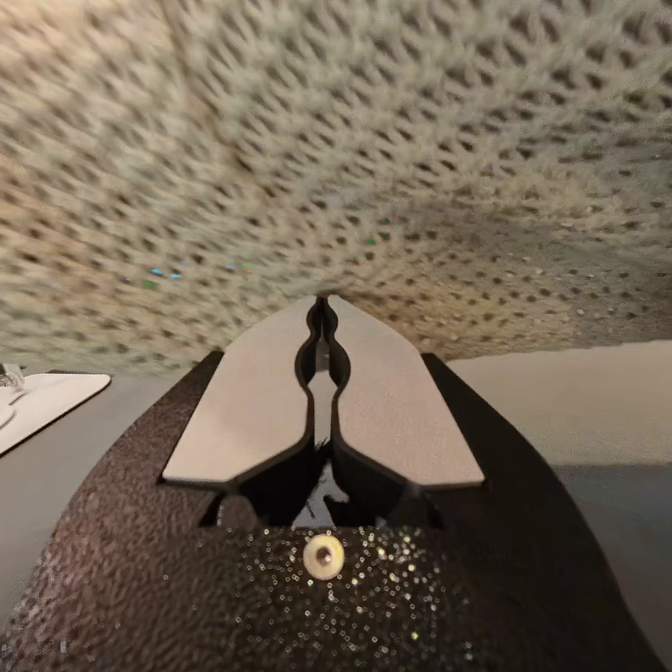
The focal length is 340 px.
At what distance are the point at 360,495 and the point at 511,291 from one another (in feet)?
0.32

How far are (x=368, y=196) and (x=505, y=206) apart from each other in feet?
0.14

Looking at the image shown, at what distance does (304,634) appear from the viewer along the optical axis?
0.04 metres

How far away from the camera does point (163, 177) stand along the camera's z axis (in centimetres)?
9.5

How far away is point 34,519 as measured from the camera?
210 millimetres

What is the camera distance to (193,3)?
0.07m

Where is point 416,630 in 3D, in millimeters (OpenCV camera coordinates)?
(10, 37, 45)

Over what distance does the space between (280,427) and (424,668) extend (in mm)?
44

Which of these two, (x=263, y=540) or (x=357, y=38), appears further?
(x=357, y=38)

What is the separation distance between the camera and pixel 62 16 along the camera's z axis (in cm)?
7.6

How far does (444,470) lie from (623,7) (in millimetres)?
101

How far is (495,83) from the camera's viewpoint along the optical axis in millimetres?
81

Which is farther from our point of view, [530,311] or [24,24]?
[530,311]

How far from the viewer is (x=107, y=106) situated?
0.274 ft

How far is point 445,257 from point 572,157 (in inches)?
1.67

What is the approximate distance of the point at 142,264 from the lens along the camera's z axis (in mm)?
111

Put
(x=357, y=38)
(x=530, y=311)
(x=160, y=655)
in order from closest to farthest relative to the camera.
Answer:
(x=160, y=655) < (x=357, y=38) < (x=530, y=311)

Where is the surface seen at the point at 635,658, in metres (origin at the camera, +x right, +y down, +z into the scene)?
(0.039, 0.041, 0.047)

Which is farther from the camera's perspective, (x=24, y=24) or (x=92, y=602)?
(x=24, y=24)

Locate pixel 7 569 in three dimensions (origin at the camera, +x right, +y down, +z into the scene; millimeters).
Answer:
(-178, 126, 180)

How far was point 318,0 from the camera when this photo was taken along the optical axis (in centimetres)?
7.1

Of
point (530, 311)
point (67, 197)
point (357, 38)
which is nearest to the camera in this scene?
point (357, 38)

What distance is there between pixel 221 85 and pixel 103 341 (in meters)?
0.10
